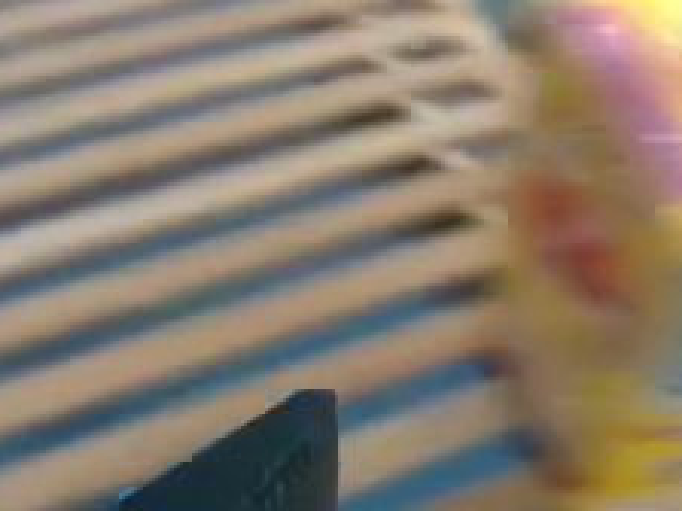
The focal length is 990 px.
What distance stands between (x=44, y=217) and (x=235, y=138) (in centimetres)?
6.8

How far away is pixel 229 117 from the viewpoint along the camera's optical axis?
1.193 feet

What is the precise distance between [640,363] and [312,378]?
127 mm

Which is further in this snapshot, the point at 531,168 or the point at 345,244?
the point at 345,244

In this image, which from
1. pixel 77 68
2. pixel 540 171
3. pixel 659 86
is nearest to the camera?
pixel 659 86

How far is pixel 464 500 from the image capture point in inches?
10.41

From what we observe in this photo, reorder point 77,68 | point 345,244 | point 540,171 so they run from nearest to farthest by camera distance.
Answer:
point 540,171 < point 345,244 < point 77,68

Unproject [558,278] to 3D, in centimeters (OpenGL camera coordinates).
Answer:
(5.0, -0.5, -22.1)

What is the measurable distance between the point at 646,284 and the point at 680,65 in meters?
0.04

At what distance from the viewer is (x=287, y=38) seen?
0.40m

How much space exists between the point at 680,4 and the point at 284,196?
175 millimetres

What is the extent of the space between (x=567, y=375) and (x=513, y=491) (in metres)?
0.05

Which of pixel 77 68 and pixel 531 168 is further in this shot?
pixel 77 68

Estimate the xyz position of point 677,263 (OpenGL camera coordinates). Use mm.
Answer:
(59, -1, -167)

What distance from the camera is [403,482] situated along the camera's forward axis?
0.902 feet

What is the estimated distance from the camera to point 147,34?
0.40 metres

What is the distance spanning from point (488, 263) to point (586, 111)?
13.4 centimetres

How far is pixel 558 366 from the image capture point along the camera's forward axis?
233 millimetres

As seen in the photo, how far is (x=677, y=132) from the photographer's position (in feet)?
0.56

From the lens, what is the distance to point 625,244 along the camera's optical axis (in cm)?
18.5

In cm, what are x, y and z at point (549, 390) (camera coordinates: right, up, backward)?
(5.2, -3.4, -24.2)

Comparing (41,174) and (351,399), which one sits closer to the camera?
(351,399)

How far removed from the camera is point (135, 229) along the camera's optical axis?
0.33 metres
